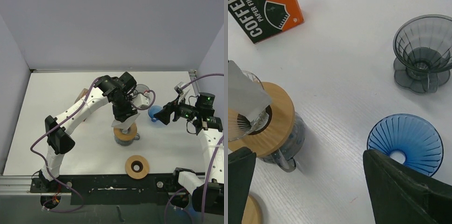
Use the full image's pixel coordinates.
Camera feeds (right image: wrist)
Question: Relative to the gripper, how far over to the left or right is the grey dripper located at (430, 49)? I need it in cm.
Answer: Right: 20.5 cm.

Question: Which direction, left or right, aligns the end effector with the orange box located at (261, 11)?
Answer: Left.

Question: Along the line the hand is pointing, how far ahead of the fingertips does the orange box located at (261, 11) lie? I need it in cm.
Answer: Around 38.7 cm.

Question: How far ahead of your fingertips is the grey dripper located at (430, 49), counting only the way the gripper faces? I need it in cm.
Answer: Around 25.3 cm.

